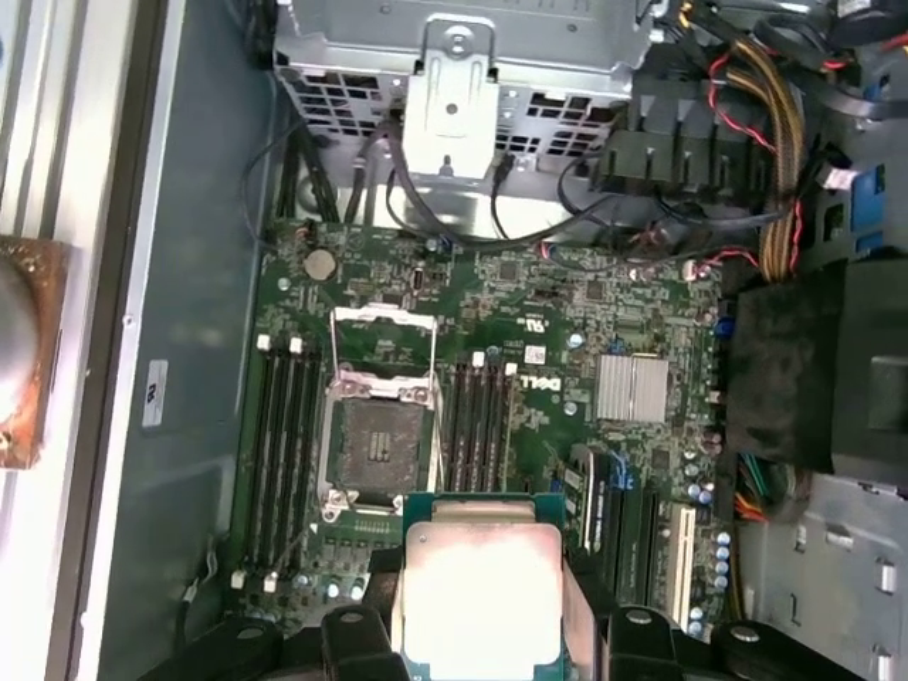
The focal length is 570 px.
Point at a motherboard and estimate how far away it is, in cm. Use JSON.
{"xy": [417, 368], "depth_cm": 36.8}
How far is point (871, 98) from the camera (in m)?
0.252
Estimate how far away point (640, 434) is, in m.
0.366
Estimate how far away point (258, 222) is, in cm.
36.5
